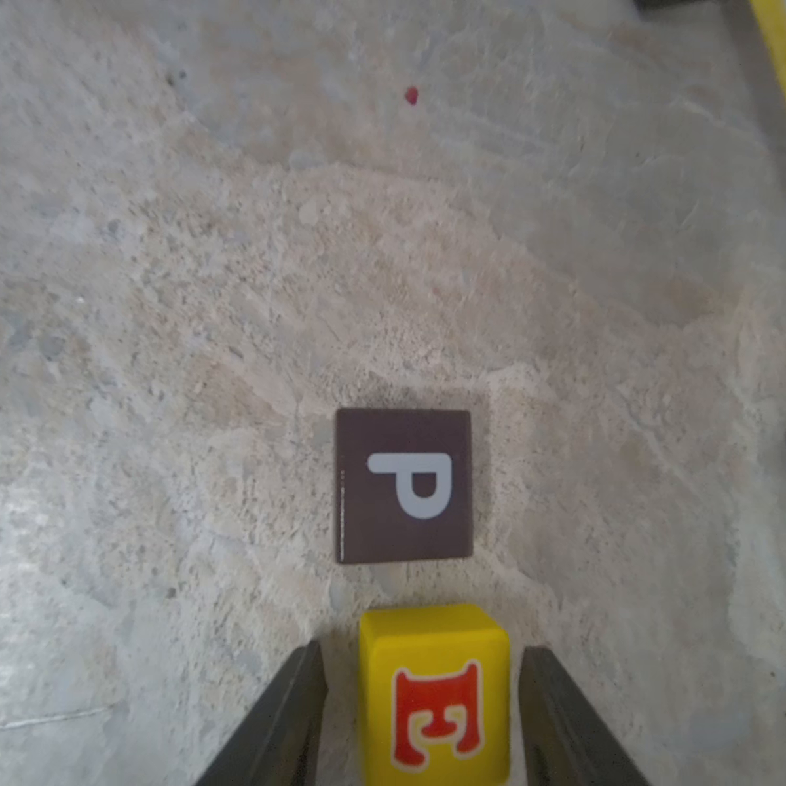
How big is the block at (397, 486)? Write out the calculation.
True size ≈ 3.0 cm
Opposite edges: (335, 486), (471, 486)
Size in the image = 471 - 335 = 136 px
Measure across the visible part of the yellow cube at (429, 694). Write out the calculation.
True size ≈ 2.8 cm
Opposite edges: (359, 694), (509, 694)
Size in the image = 509 - 359 = 150 px
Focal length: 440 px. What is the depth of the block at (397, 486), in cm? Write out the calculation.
Depth = focal length × true size / size in the image = 440 × 3.0 / 136 = 9.7 cm
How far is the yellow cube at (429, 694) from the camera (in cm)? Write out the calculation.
Depth = focal length × true size / size in the image = 440 × 2.8 / 150 = 8.2 cm
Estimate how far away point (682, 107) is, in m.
0.14
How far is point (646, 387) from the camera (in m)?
0.13
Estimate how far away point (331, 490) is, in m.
0.11
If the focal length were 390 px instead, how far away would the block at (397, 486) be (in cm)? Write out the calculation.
Depth = focal length × true size / size in the image = 390 × 3.0 / 136 = 8.6 cm
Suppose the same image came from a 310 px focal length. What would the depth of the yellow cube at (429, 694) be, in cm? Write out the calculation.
Depth = focal length × true size / size in the image = 310 × 2.8 / 150 = 5.8 cm
